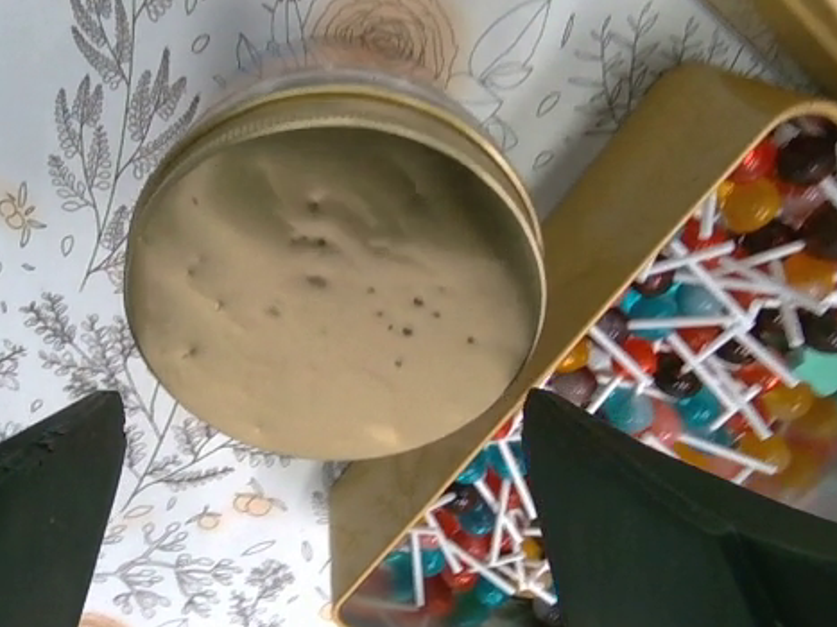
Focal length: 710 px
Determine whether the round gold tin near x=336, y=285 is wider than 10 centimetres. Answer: nope
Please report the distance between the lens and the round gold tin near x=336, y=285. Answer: 13.5 centimetres
